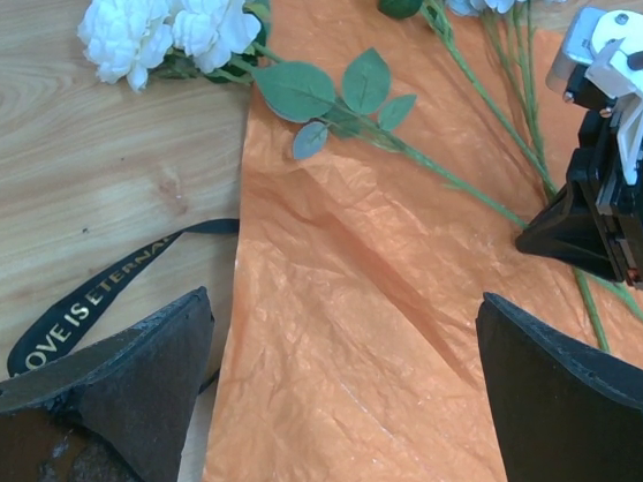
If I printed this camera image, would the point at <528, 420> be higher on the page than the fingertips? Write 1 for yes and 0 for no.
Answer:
0.
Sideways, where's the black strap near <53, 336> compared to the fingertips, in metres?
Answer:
Estimate: 0.164 m left.
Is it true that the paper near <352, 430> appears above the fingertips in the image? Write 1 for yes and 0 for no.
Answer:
0.
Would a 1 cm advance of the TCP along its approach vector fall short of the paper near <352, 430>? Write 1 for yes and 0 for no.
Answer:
1
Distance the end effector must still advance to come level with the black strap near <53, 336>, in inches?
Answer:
The black strap near <53, 336> is 2.1 in ahead.
